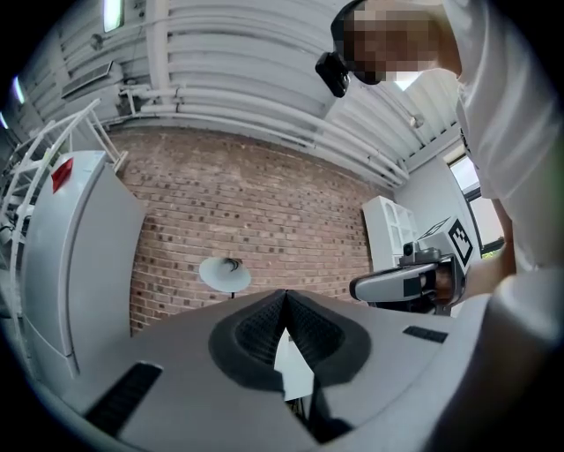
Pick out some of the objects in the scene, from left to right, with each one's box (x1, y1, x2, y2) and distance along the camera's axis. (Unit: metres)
white lamp: [199, 257, 251, 298]; 0.365 m
white cube shelf: [362, 196, 419, 272]; 1.157 m

